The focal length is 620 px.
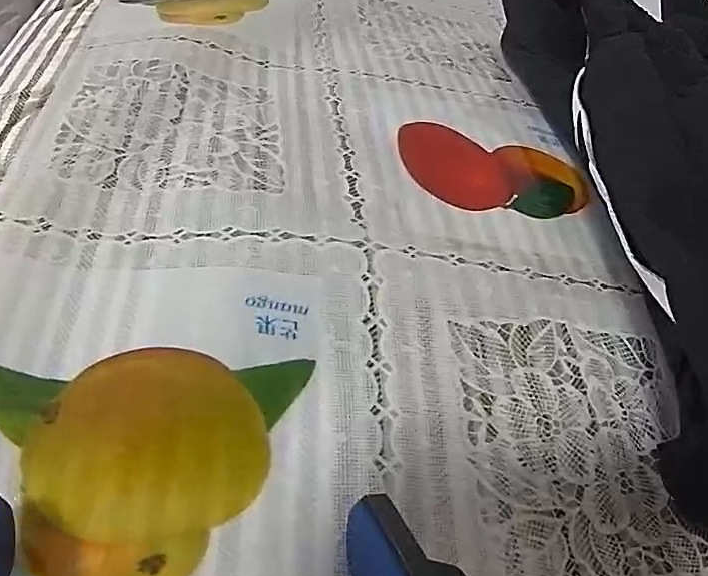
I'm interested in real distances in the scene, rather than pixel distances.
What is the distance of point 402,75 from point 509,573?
22.4cm

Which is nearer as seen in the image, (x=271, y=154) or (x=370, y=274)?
(x=370, y=274)

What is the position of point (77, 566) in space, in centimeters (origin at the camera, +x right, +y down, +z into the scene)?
(-5.0, 5.3, 10.0)

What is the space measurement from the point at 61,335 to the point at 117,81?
0.425 ft

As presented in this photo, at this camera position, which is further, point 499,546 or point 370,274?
point 370,274

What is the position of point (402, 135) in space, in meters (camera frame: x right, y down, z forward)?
(0.021, -0.060, 0.242)

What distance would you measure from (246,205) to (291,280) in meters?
0.033

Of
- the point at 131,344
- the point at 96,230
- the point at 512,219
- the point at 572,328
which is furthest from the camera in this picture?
the point at 512,219

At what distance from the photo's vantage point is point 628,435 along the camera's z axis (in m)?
0.161

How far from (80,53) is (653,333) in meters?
0.251

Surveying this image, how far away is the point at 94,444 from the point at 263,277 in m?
0.066

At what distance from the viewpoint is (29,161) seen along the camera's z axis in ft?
0.596

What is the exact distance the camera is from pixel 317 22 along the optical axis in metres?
0.297

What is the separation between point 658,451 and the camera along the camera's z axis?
0.524ft

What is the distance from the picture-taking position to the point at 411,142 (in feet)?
0.787

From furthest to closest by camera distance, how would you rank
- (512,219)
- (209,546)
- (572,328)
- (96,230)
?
(512,219), (572,328), (96,230), (209,546)

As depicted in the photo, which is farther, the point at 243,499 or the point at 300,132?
the point at 300,132

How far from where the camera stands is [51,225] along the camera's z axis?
16.3 cm

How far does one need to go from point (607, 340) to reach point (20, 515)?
173mm

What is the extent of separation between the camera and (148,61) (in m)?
0.237

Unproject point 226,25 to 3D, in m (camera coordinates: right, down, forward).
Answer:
(-0.054, -0.126, 0.272)

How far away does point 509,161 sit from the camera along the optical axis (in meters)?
0.249

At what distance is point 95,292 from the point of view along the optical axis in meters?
0.149
